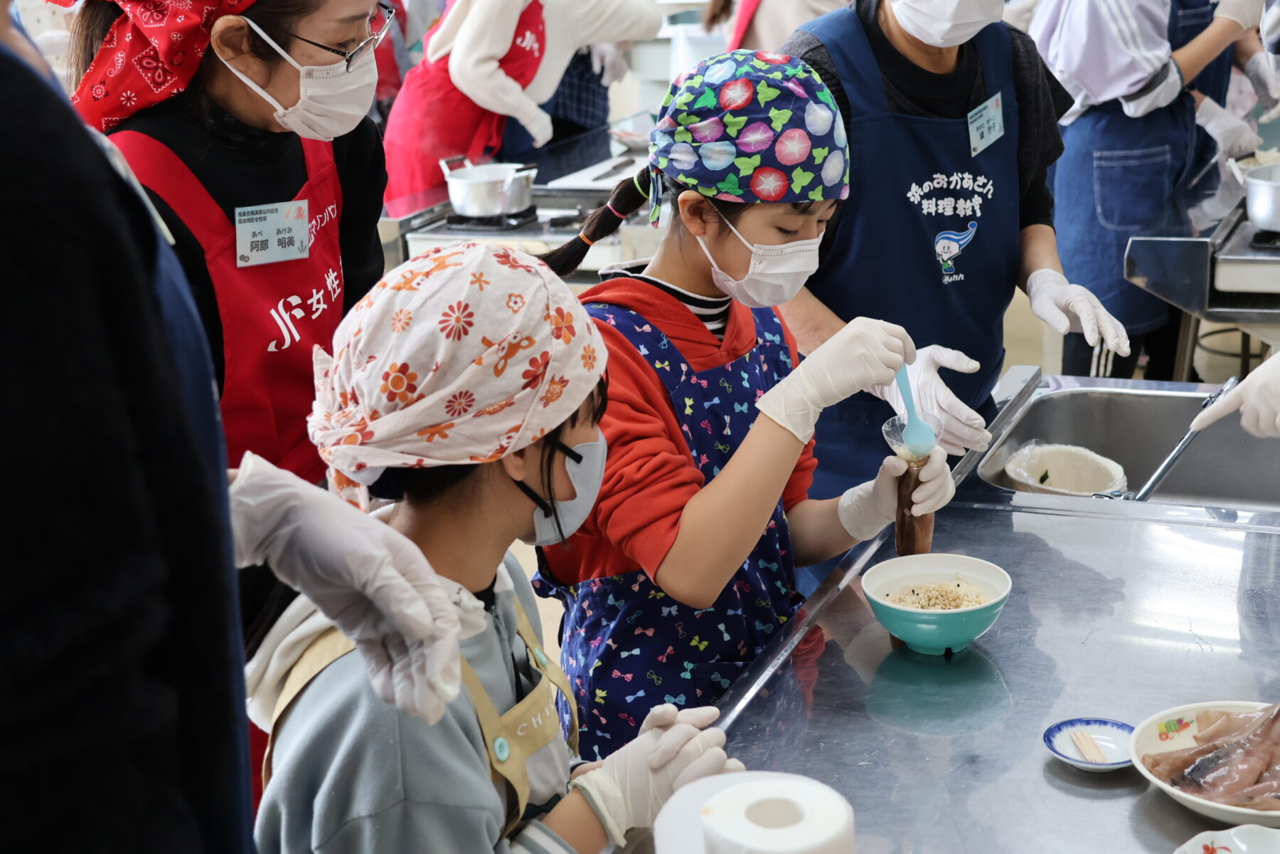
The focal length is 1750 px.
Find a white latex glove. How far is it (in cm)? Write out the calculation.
Pixel: (355, 581)
Edges: (240, 466), (457, 694)
Size in pixels = √((457 - 240)² + (694 - 466)²) = 315 px
Real size ≈ 20.4 cm
Depth = focal length · real size / size in pixels = 1750 · 20.4 / 315 = 113.3 cm
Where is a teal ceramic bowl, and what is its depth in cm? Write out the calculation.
Pixel: (936, 621)
Edges: (867, 598), (1004, 602)
Size in pixels = √((1004 - 867)² + (602 - 598)²) = 137 px
Real size ≈ 11.9 cm
Depth = focal length · real size / size in pixels = 1750 · 11.9 / 137 = 152.0 cm
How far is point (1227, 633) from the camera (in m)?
1.54
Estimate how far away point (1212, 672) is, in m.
1.49
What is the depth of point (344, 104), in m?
1.73
